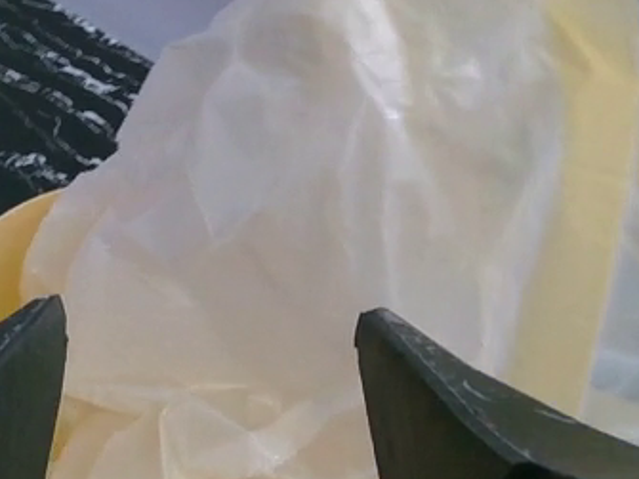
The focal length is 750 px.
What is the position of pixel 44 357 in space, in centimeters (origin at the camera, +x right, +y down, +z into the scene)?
(-4.8, 2.1, 12.5)

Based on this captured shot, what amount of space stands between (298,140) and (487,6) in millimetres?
63

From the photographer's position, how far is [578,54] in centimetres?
20.9

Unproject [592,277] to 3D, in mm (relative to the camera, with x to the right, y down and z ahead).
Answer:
(77, 11, 223)

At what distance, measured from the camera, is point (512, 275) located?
0.227 m

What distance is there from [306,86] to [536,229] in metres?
0.079

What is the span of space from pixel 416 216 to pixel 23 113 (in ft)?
2.115

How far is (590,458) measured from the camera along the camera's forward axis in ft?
0.261

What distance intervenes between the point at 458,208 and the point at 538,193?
2.3 centimetres

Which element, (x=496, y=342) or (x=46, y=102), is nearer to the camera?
(x=496, y=342)

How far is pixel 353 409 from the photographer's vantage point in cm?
24.8

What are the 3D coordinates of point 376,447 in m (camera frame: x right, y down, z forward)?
(0.010, 0.037, 0.134)

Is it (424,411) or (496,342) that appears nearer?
(424,411)

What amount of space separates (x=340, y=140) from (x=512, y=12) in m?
0.057

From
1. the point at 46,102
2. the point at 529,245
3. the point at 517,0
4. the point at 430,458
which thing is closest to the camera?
the point at 430,458

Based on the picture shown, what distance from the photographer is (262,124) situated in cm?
22.6

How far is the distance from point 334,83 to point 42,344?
0.401 ft

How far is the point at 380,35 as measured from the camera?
0.688 feet

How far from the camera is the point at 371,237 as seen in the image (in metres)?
0.221

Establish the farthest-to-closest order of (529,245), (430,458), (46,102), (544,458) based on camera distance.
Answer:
(46,102), (529,245), (430,458), (544,458)

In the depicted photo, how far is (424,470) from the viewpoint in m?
0.105

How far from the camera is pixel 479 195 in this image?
224 millimetres

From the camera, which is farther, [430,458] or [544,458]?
[430,458]
